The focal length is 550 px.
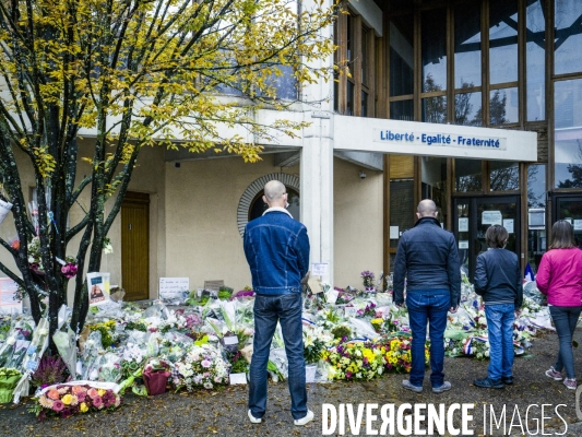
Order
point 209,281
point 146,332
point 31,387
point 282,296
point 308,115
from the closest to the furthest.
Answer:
point 282,296 → point 31,387 → point 146,332 → point 308,115 → point 209,281

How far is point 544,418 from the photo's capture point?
4.02 meters

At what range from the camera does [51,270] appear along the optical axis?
4.86 meters

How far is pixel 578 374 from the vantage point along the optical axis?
529cm

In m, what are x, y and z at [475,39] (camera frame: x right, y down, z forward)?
(3.91, -3.78, 11.84)

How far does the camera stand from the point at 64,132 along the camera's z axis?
521cm

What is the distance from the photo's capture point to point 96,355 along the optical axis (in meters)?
4.84

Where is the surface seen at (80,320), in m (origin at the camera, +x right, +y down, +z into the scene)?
(-2.01, 0.97, 5.24)

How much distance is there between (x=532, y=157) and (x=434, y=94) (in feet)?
8.16

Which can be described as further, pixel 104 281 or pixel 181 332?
pixel 181 332

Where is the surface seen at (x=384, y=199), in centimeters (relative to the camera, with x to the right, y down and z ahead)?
(201, -41, 1192)

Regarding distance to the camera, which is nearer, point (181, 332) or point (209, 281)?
point (181, 332)

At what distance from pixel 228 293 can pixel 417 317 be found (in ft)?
18.4

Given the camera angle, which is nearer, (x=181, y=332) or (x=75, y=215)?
(x=181, y=332)

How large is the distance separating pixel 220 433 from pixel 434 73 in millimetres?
10215

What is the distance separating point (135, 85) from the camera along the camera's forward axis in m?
4.63

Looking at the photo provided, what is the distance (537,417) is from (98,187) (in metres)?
4.08

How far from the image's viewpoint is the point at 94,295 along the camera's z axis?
486 centimetres

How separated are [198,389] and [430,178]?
8.48m

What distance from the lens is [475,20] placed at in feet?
39.0

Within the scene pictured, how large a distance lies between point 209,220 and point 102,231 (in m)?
5.70

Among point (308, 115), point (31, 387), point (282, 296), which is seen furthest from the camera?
point (308, 115)

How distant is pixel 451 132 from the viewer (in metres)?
9.99
